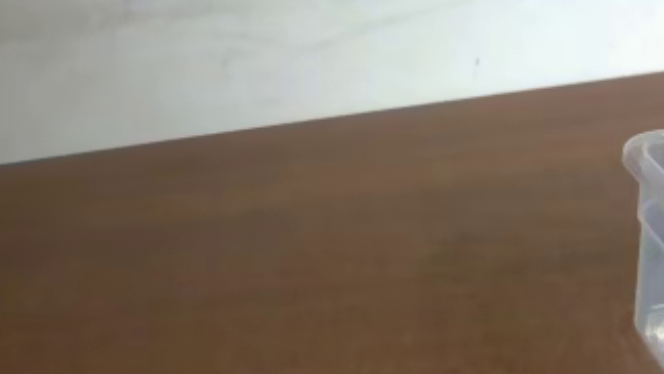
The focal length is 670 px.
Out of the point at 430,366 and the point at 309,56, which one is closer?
the point at 430,366

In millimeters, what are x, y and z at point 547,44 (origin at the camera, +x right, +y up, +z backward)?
(189, 126, -607)

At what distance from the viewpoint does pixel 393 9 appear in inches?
23.03

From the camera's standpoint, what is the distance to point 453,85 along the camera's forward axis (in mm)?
620

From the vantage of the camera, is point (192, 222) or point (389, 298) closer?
point (389, 298)

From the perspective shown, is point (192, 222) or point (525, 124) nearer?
point (192, 222)

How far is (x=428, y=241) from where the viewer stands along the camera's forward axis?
0.433 metres

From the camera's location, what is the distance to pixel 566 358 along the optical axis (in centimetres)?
33.2

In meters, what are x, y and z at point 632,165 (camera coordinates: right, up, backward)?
(0.130, 0.009, -0.301)

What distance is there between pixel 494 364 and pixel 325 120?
0.338 meters

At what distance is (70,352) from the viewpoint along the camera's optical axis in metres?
0.374

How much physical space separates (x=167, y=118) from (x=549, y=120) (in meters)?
0.336

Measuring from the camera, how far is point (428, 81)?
0.617m

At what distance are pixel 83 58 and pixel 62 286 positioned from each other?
0.241 meters

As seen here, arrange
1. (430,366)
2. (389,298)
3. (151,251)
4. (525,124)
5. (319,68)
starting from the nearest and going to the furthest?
(430,366), (389,298), (151,251), (525,124), (319,68)

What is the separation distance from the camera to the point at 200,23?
58.0cm

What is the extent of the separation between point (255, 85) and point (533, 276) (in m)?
0.320

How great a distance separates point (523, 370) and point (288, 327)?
0.126 m

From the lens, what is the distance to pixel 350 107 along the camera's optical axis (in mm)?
624

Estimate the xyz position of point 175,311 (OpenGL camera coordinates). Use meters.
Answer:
(-0.095, -0.076, -0.398)

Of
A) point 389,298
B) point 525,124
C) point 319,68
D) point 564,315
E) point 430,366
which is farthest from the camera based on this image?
point 319,68

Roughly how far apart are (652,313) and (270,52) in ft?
1.268

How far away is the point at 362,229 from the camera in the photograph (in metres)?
0.454
